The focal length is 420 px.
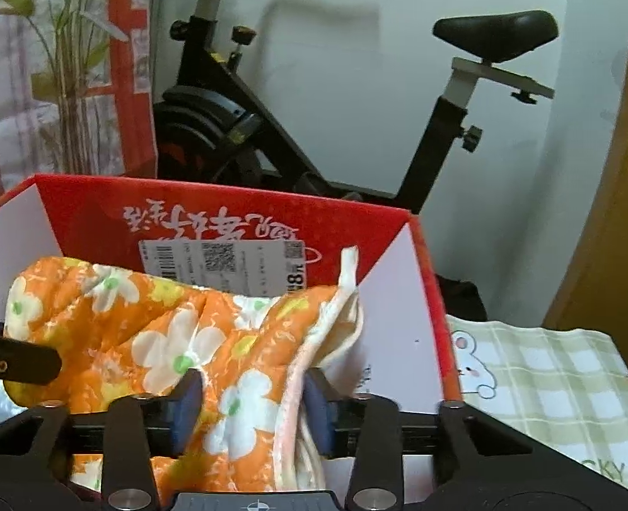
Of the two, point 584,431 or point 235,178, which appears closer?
point 584,431

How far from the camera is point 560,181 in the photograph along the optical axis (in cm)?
76.7

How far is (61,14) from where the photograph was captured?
558 millimetres

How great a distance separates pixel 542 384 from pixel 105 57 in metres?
0.882

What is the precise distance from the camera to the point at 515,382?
1.084ft

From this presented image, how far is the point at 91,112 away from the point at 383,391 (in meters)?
0.782

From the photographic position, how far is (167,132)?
3.184 feet

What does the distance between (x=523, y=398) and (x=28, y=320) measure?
1.194ft

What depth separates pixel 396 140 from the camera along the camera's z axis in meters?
1.086

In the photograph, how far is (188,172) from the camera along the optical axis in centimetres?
101.1

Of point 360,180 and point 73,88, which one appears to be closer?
point 73,88

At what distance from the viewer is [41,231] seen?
0.969ft

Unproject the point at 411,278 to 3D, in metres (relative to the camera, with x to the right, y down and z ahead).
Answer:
(0.056, 0.013, 0.235)

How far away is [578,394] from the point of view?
1.047ft

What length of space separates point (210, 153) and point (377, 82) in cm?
47.8

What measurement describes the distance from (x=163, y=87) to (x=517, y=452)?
1.101m

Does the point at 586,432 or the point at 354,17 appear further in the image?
the point at 354,17

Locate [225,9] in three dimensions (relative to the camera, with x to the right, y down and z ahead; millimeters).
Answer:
(-239, -740, 1073)

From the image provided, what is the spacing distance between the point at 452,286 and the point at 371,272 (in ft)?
3.165

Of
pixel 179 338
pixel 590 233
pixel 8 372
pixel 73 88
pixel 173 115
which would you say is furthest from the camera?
pixel 173 115

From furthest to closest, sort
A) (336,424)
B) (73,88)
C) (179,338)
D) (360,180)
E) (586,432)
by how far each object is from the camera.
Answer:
(360,180)
(73,88)
(586,432)
(179,338)
(336,424)

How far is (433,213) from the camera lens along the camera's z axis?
1.139 meters

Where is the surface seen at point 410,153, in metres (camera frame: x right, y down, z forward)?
(0.265, -0.275, 1.088)
